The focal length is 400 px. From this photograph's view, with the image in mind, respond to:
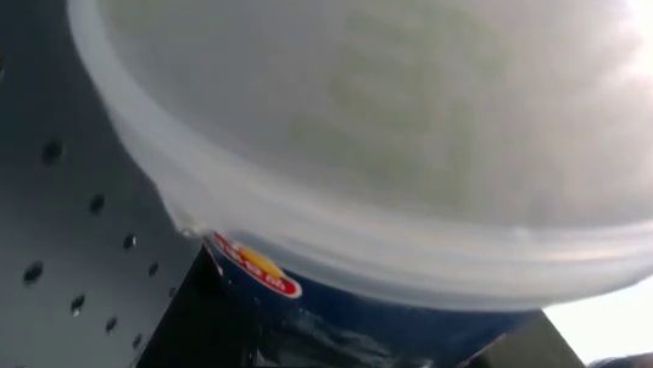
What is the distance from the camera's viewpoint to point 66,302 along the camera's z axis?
0.390 feet

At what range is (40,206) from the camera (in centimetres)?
10.0

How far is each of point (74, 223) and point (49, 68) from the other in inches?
1.76

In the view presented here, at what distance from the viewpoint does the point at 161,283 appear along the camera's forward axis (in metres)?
0.165

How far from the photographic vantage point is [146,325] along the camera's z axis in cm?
16.6

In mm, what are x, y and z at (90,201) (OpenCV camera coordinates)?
(-68, 5, 114)

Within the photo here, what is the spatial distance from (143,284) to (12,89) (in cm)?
9.2

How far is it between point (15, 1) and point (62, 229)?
59mm

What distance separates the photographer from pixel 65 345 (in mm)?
124

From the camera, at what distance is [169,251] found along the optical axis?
0.163 m

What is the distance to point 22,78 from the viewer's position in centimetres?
8.4

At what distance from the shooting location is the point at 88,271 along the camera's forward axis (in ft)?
0.403

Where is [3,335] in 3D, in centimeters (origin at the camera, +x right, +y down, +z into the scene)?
(-8.6, 4.0, 10.2)

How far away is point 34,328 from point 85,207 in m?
0.038

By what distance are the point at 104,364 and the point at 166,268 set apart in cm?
4.2

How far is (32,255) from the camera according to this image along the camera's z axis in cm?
10.2

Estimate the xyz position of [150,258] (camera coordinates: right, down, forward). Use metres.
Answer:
(-0.067, 0.029, 0.151)
